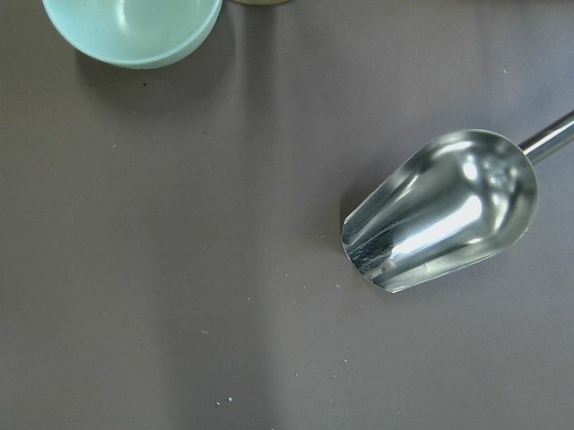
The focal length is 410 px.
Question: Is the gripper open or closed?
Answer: Can't tell, no gripper fingers are visible.

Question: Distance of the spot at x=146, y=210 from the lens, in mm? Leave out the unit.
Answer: 351

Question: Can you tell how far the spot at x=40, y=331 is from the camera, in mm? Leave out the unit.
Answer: 354

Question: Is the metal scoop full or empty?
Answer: The metal scoop is empty.

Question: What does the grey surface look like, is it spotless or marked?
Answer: It is mostly plain and smooth, with small light and dark specks scattered on it.

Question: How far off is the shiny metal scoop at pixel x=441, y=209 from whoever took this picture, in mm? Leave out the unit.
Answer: 320

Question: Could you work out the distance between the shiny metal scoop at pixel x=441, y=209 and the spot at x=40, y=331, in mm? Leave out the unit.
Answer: 348

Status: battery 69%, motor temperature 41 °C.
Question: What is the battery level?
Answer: 69%

